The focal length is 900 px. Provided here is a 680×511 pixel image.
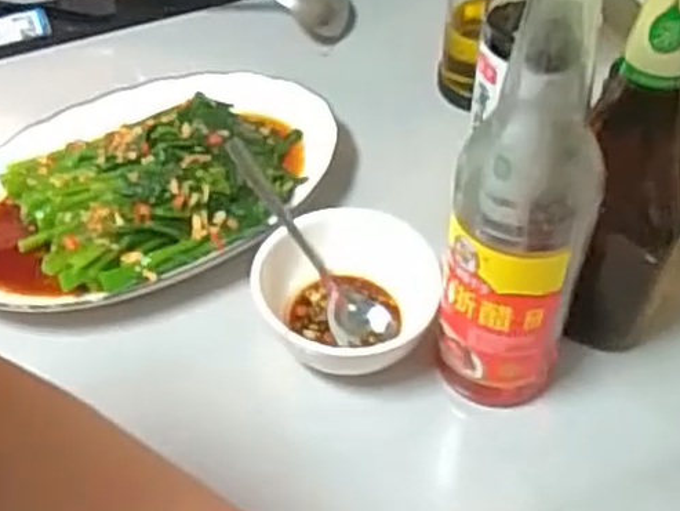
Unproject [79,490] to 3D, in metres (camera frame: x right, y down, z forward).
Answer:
(-0.102, 0.092, 0.347)

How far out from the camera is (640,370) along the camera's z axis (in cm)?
55.7

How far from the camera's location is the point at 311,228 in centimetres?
58.2

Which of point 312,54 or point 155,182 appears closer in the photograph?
point 155,182

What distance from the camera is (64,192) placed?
0.614 meters

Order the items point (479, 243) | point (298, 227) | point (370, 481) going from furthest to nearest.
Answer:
point (298, 227)
point (370, 481)
point (479, 243)

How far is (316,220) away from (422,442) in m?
0.153

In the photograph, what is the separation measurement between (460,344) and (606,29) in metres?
0.269

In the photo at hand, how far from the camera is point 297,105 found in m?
0.694

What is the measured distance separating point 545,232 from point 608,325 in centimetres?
15.1

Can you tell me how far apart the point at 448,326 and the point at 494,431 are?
68 mm

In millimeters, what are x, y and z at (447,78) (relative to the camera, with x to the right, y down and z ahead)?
(86, -143, 739)

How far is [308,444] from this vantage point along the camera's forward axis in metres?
0.548

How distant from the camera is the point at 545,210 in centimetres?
42.6

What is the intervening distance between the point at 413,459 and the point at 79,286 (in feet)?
0.783

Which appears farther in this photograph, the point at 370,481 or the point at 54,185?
the point at 54,185

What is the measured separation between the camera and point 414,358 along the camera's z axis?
0.552m

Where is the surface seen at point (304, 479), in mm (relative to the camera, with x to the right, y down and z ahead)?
(-22, 133, 537)

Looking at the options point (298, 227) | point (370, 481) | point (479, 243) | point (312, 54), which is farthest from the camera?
point (312, 54)

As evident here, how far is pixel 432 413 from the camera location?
53.8 centimetres

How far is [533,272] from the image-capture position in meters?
0.452

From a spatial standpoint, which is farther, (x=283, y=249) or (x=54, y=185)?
(x=54, y=185)

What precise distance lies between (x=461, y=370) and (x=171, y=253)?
205 millimetres
